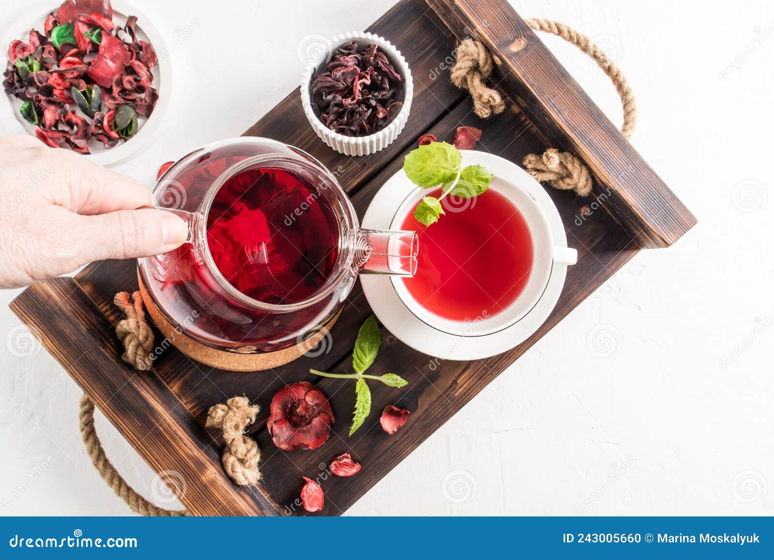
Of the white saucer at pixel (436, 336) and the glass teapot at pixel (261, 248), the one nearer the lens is the glass teapot.
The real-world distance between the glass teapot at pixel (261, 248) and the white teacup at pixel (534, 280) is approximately 0.194 m.
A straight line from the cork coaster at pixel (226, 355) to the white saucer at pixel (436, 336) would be 0.159 m long.
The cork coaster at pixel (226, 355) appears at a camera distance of 0.590 m.
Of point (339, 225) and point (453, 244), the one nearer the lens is point (339, 225).
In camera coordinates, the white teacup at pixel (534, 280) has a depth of 0.539 m.
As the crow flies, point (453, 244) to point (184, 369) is 0.232 m.
